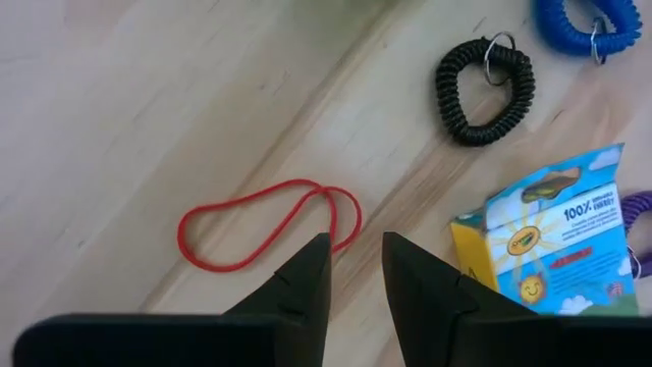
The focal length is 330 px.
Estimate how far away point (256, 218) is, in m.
0.144
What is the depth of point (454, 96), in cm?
14.9
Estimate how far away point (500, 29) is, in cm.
16.0
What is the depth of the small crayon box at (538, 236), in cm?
15.1
